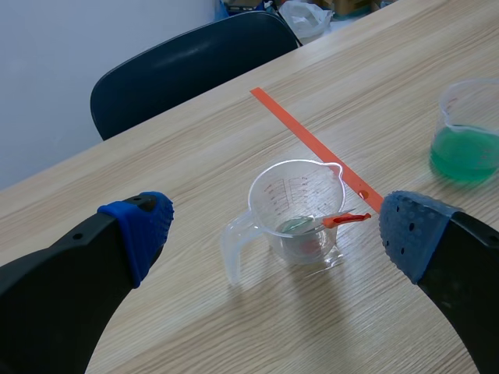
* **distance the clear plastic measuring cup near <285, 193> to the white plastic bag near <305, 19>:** 2.02 metres
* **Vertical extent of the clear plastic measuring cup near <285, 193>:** 0.09 metres
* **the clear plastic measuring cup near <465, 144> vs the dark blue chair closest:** the clear plastic measuring cup
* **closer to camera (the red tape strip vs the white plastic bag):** the red tape strip
